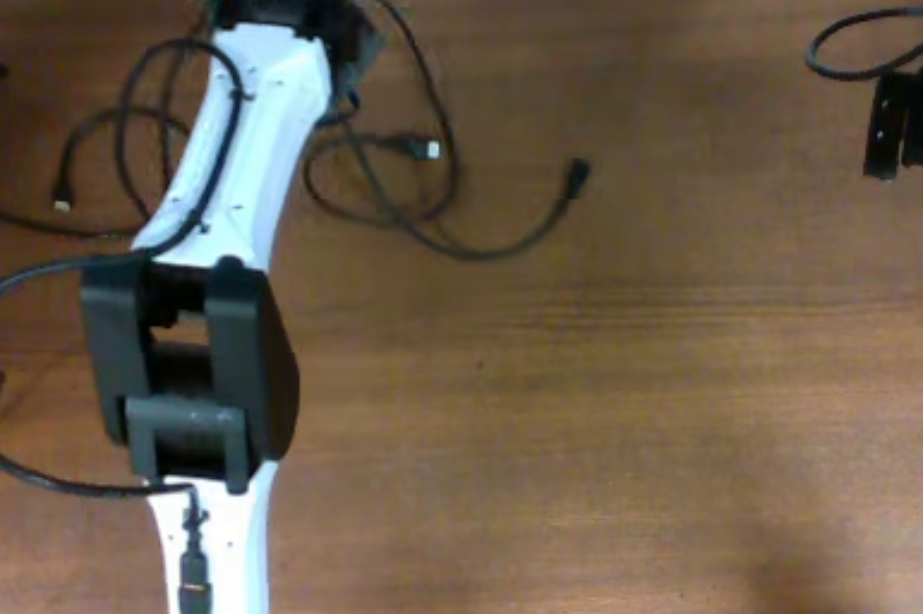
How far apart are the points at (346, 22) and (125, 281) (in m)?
0.23
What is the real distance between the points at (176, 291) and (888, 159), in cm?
44.7
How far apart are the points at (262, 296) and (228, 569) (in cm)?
17.9
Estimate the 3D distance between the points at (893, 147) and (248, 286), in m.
0.42
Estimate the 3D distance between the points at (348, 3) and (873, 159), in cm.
34.9
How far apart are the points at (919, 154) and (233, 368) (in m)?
0.43
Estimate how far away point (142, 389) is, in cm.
57.4
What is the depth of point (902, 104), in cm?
70.7
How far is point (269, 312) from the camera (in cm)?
55.9
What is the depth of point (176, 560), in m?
0.63
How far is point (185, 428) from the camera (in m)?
0.58
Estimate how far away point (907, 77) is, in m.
0.71
